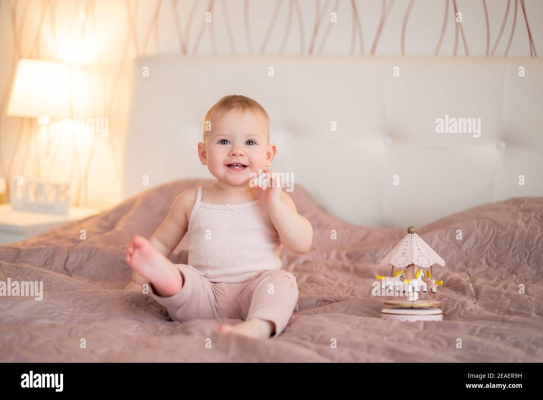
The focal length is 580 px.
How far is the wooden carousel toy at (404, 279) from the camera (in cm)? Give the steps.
Opposite edges: (410, 226), (409, 321)
Actual size ≈ 21.1 cm
Size in the image = √((410 - 409)² + (321 - 226)²) = 95 px
Depth = focal length × actual size / size in the image = 580 × 21.1 / 95 = 128.8 cm
